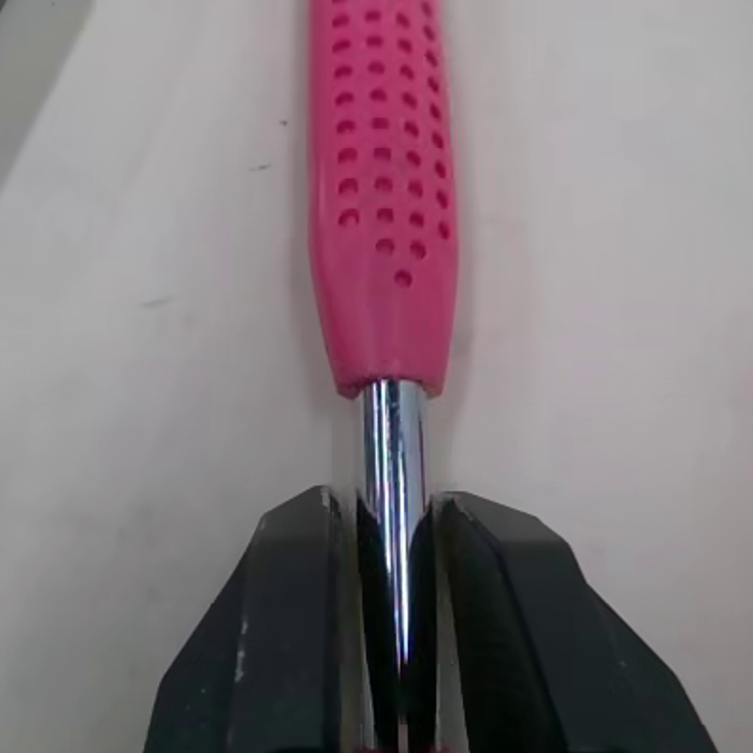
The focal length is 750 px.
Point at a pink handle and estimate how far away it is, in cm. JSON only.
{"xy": [384, 234], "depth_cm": 10.0}
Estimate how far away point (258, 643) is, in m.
0.07
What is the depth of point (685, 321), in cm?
10.9
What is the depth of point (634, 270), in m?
0.11
